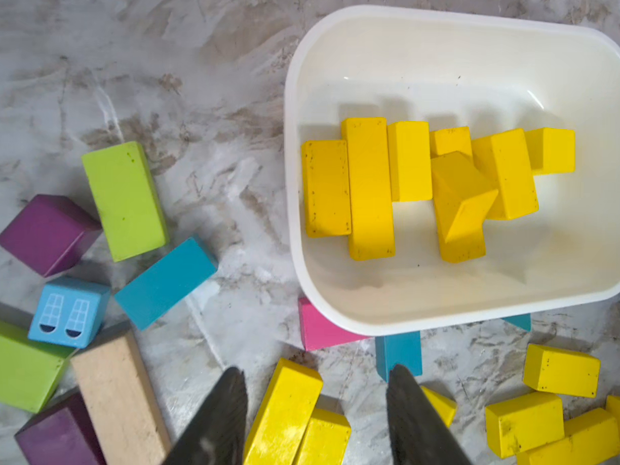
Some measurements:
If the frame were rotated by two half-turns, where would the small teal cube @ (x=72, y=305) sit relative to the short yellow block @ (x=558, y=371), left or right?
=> Left
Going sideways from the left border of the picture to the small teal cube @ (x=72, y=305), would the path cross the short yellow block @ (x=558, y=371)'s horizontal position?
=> No
